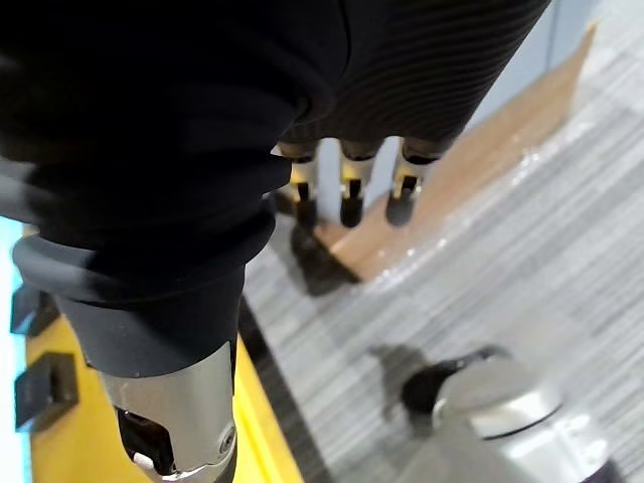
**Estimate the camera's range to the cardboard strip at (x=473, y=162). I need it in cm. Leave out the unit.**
54.0

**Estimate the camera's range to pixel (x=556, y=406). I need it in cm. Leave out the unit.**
20.7

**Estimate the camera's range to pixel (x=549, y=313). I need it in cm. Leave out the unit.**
50.1

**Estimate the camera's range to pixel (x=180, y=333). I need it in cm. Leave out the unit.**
6.7

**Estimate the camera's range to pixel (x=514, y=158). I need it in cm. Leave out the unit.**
58.1

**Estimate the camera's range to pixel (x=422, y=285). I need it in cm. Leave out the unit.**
58.9

